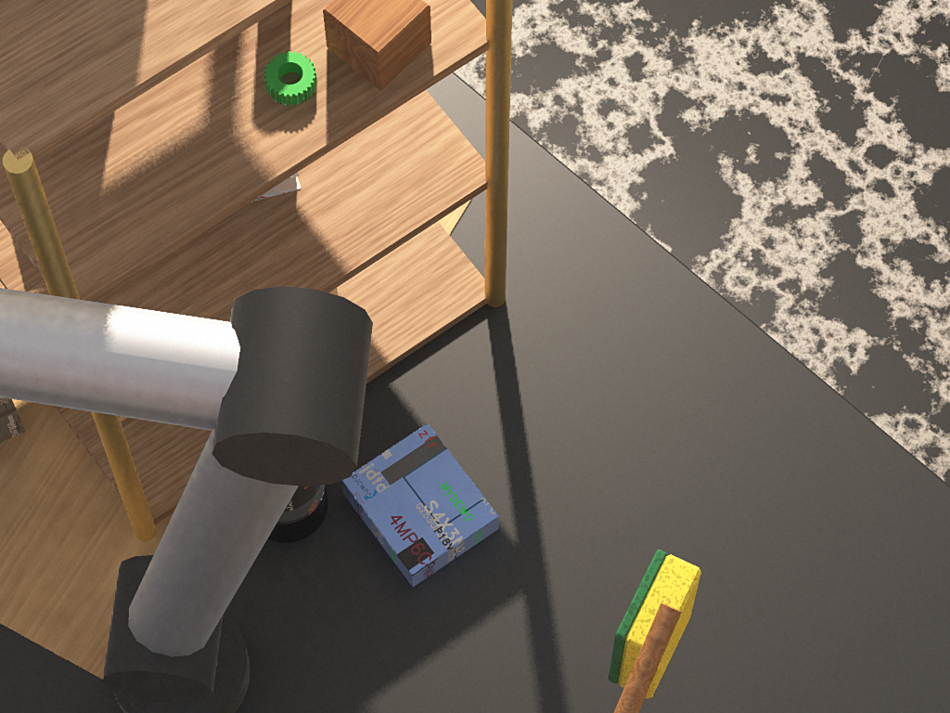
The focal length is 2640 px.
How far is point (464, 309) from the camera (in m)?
1.97
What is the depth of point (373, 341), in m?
1.96
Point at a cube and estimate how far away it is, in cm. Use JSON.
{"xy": [378, 35], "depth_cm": 157.3}
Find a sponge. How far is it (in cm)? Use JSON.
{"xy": [653, 590], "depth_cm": 144.6}
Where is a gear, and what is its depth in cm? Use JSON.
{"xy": [290, 90], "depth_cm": 159.6}
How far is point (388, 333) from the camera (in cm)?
195.9
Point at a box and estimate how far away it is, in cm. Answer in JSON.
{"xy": [420, 504], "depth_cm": 188.8}
